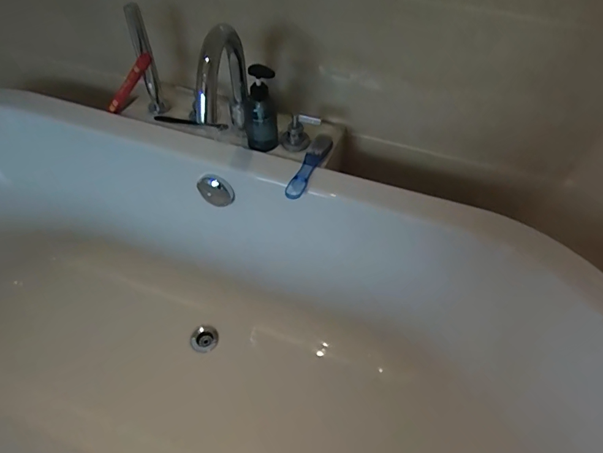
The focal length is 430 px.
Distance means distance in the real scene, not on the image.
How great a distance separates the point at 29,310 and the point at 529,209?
1257 mm

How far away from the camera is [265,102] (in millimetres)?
773

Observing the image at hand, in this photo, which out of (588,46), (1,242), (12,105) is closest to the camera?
(588,46)

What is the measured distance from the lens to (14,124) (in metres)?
0.888

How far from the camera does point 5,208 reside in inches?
39.56

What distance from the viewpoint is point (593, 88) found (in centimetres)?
75.9

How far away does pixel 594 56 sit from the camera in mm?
715

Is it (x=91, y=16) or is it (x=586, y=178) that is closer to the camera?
(x=91, y=16)

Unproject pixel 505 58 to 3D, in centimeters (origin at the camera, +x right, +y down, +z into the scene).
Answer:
(36.4, -30.1, 76.4)

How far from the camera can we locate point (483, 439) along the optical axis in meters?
0.739

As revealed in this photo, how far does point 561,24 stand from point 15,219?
47.00 inches

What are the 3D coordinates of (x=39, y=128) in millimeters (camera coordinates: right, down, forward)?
(-558, -208, 910)

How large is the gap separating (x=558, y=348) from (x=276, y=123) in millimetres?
631

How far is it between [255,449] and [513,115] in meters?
1.011

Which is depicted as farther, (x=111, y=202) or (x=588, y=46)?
(x=111, y=202)

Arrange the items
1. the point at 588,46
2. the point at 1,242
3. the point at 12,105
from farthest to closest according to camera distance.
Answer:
the point at 1,242 → the point at 12,105 → the point at 588,46

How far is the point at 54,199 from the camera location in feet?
3.390

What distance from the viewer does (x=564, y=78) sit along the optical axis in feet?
2.464

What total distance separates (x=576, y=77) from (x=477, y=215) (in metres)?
0.288

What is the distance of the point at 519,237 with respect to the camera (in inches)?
29.71

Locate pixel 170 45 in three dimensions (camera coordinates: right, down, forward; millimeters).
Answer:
(-253, -349, 823)

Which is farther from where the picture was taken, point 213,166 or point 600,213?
point 600,213

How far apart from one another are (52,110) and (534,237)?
3.216 ft
